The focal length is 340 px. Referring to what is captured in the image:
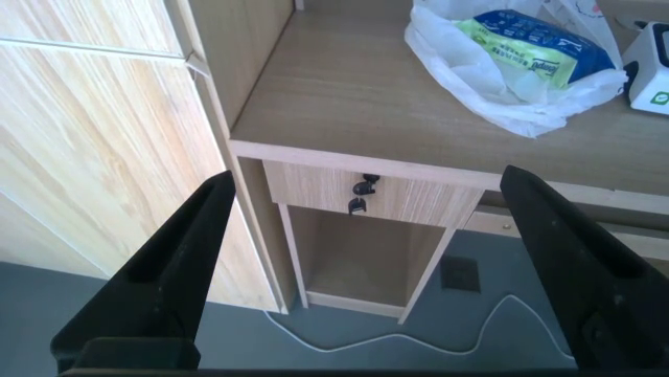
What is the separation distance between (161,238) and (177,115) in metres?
0.329

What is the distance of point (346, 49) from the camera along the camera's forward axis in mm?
525

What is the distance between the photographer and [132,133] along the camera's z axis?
1.351ft

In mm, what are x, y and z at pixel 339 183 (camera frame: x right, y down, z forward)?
(0, -20, 466)

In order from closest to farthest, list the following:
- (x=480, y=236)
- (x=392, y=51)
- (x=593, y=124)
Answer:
(x=593, y=124) → (x=392, y=51) → (x=480, y=236)

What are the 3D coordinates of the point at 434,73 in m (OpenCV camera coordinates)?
(0.121, -0.159, 0.435)

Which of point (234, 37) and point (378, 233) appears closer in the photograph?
point (234, 37)

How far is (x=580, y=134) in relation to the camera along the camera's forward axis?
433mm

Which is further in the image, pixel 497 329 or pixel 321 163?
pixel 497 329

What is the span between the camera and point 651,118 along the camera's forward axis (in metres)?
0.455

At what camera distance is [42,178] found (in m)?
0.525

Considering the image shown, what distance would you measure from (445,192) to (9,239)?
968 millimetres

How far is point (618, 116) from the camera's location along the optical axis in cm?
45.5

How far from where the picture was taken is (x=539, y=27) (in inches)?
17.68

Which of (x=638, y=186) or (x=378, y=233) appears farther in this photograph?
(x=378, y=233)

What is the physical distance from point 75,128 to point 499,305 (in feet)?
3.534

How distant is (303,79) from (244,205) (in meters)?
0.207

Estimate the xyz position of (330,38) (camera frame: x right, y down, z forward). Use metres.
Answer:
(-0.013, -0.256, 0.543)

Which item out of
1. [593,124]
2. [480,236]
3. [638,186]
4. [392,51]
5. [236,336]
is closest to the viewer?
[638,186]

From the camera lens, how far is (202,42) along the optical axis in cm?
32.2

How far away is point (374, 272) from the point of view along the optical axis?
92.1 cm

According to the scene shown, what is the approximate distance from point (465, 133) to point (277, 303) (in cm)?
63.5
